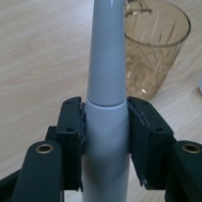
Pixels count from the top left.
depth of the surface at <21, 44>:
34 cm.
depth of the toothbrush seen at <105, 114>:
9 cm.
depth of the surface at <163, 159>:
8 cm.
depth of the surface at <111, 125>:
9 cm.
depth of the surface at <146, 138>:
8 cm.
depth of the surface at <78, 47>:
34 cm.
